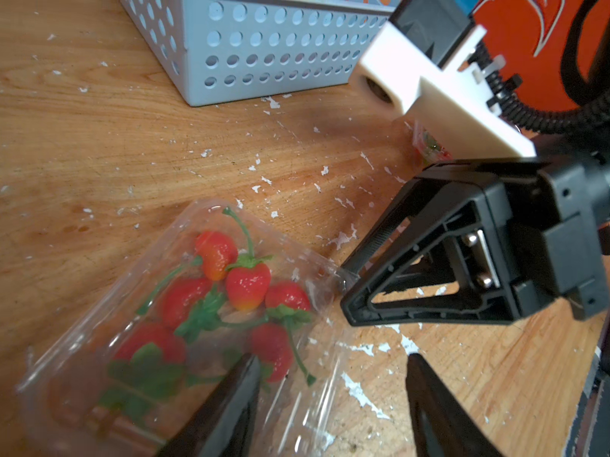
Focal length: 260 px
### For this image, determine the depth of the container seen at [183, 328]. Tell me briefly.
The container seen at [183, 328] sits about 13.7 centimetres away.

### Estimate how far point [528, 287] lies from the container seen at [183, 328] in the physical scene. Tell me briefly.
It comes to 16.1 centimetres.

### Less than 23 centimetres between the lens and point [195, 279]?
Yes

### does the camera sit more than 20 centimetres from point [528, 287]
No

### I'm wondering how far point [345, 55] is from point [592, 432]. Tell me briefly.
Estimated: 37.9 centimetres.

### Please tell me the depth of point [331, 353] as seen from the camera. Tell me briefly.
Depth: 15.5 centimetres.

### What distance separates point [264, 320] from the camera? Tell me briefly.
14.9 centimetres from the camera.

